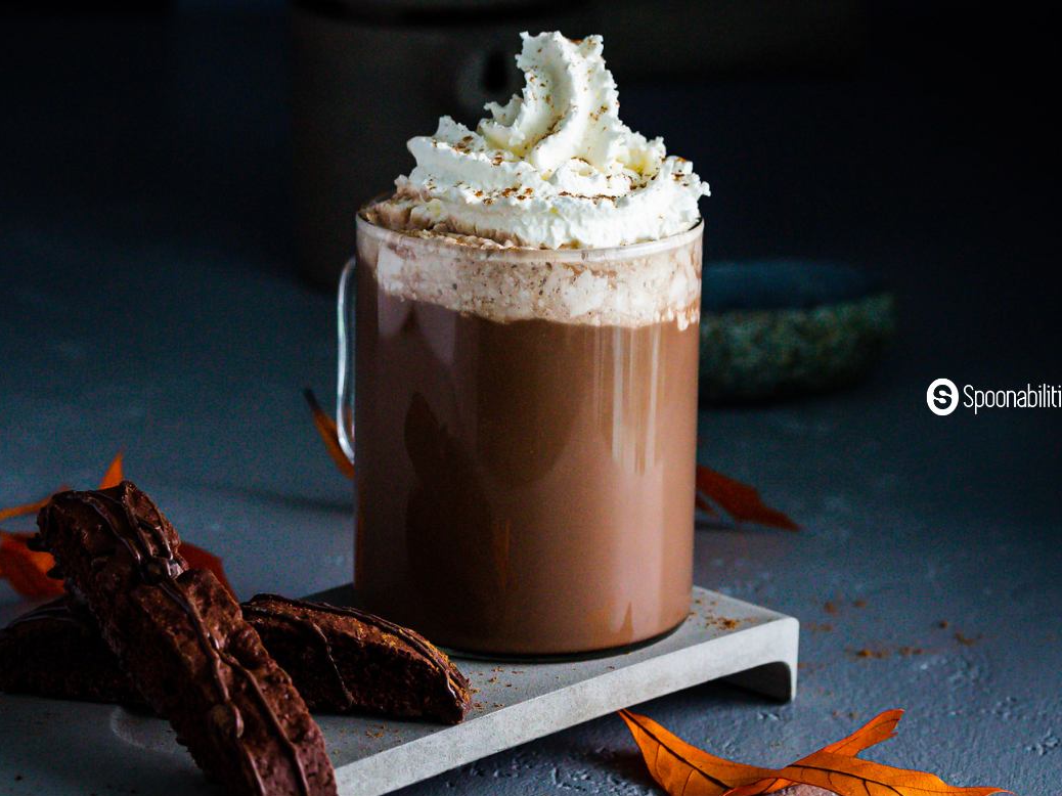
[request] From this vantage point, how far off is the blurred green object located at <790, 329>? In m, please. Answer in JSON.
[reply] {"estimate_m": 0.853}
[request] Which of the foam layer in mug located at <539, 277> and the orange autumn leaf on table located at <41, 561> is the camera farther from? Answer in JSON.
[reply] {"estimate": "orange autumn leaf on table"}
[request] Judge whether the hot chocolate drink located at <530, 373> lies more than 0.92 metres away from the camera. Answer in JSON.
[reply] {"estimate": false}
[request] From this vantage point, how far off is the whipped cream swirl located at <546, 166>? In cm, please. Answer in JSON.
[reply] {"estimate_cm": 59.6}
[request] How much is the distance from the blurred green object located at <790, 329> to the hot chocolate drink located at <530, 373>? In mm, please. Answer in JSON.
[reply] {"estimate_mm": 286}
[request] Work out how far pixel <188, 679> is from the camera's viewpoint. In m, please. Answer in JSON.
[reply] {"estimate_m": 0.541}
